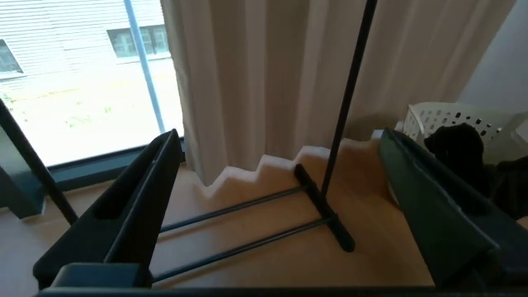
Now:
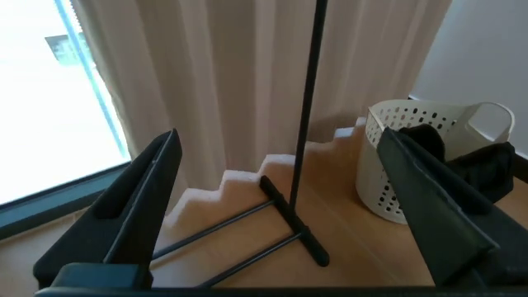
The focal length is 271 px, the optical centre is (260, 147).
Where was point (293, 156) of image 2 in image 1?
[328, 149]
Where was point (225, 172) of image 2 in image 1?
[263, 156]
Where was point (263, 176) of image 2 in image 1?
[298, 165]
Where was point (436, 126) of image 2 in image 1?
[480, 132]
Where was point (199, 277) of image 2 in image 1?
[231, 243]
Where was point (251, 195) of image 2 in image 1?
[285, 180]
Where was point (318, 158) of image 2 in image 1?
[352, 155]
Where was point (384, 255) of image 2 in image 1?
[409, 250]
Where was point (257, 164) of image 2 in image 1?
[294, 153]
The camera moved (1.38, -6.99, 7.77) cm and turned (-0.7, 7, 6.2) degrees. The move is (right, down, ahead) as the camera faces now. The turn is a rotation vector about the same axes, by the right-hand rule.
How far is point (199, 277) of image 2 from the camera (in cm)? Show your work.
In image 1: (231, 243)
Lens distortion: small
With the camera's turn undone = (231, 243) rotated by (0.7, -7, -6.2) degrees = (208, 245)
Disparity in y = 245 - 277 = -32 px
Pixels from centre = 245 - 147 = 98 px
Depth = (focal length × move down - pixels from centre × move ahead) / disparity = (271 × (-6.99) - 98 × 7.77) / (-32) = (-1894.29 - 761.46) / (-32) = -2655.75 / (-32) = 83.0 cm
